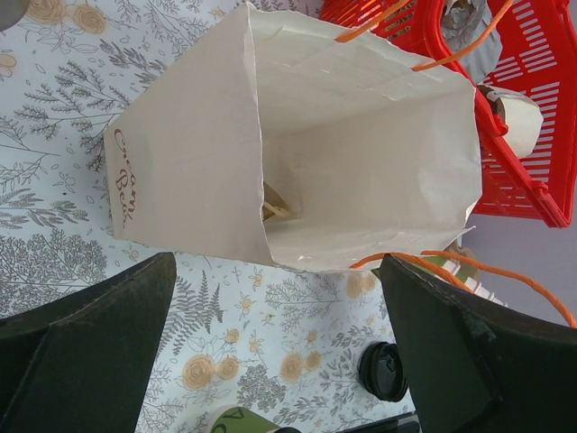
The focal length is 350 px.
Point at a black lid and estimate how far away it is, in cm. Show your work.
Location: (381, 376)
Edge pixels: (373, 345), (388, 400)
Apparent size = √((388 − 373)² + (400 − 345)²) = 57 px
True size ≈ 9.4 cm
Depth = focal length × true size / apparent size = 350 × 9.4 / 57 = 57.7 cm
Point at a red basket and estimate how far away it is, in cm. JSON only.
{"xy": [534, 187], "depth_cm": 44.7}
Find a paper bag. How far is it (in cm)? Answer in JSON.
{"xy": [365, 142], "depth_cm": 33.6}
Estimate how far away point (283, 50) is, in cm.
20.6
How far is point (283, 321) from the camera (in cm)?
49.4
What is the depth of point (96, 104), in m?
0.350
